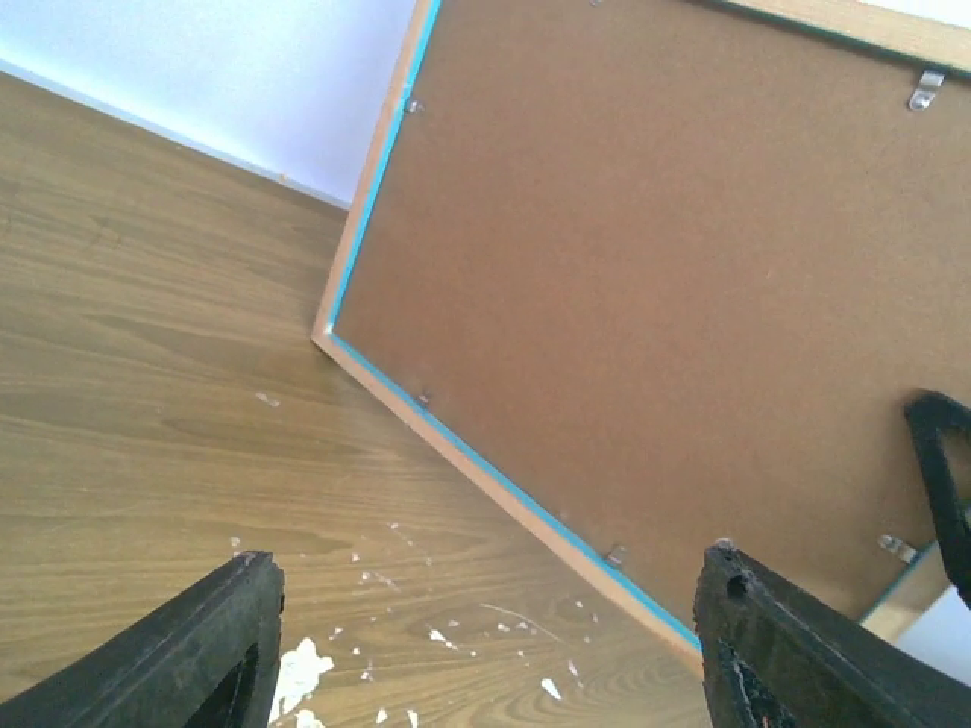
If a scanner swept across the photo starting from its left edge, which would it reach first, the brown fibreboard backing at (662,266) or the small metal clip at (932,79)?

The brown fibreboard backing

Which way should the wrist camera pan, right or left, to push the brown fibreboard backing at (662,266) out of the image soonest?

Left

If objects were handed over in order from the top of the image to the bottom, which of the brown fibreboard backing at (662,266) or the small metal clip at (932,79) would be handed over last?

The brown fibreboard backing

